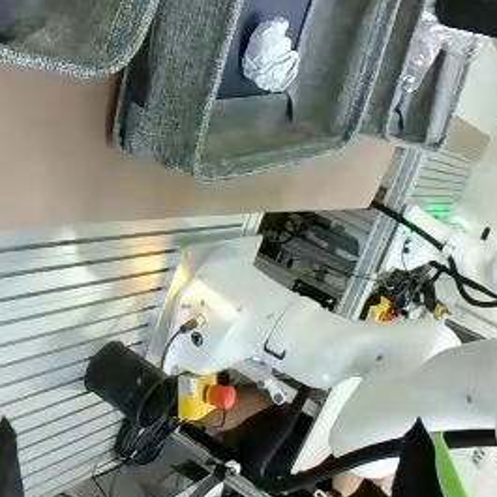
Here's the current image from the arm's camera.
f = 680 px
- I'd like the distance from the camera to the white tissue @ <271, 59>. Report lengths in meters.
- about 0.550 m
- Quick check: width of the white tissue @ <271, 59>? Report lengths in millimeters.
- about 47 mm
